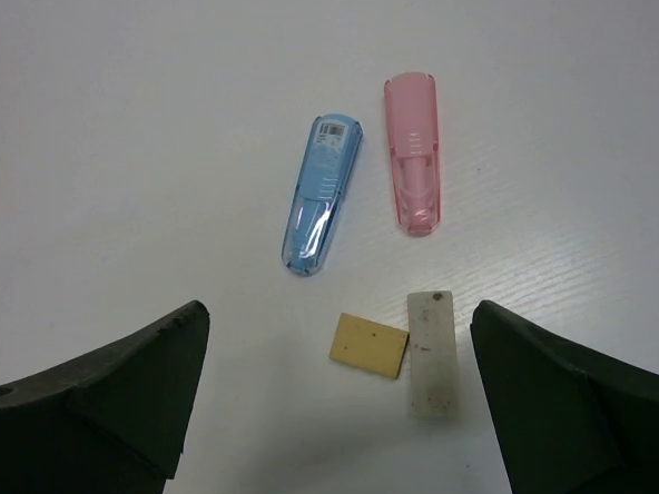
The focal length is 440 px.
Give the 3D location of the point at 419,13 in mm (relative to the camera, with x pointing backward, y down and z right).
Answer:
(-241, -130, 50)

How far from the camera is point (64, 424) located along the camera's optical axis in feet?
0.24

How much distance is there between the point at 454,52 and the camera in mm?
229

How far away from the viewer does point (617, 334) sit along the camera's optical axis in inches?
7.02

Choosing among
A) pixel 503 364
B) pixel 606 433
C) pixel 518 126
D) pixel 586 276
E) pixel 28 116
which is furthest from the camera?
pixel 28 116

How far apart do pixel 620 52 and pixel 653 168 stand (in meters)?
0.06

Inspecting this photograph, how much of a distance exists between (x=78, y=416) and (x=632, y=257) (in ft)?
0.68

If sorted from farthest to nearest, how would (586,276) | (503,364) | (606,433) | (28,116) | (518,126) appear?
(28,116) > (518,126) > (586,276) > (503,364) > (606,433)

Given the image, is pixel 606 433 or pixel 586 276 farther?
pixel 586 276

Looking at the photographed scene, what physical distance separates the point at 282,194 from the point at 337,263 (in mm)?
49

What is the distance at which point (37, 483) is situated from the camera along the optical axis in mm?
68

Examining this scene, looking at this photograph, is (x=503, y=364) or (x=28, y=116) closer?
(x=503, y=364)

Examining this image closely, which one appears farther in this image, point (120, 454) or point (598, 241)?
point (598, 241)

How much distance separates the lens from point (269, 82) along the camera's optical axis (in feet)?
0.83

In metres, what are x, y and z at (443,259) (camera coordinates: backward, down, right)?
(-0.204, 0.006, 0.054)

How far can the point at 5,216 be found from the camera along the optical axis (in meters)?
0.28

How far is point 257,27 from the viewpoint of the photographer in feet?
0.88

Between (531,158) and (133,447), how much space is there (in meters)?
0.20

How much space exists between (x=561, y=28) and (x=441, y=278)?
0.14 m

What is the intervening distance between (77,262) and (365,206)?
170mm

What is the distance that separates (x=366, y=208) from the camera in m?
0.22

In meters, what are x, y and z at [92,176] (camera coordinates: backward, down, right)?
(-0.269, -0.043, -0.144)

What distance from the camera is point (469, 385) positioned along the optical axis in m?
0.19
